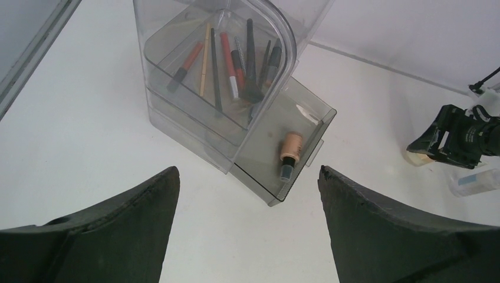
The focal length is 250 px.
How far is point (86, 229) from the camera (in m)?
0.067
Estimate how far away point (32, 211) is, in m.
0.351
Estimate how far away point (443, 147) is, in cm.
48.0
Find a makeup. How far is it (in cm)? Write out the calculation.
Location: (292, 144)
Endpoints: (280, 155), (299, 158)
Apparent size = √((299 - 280)² + (158 - 155)²) = 19 px
Actual size ≈ 3.8 cm
Distance from the camera = focal length × actual size / apparent size = 250 × 3.8 / 19 = 50.0 cm
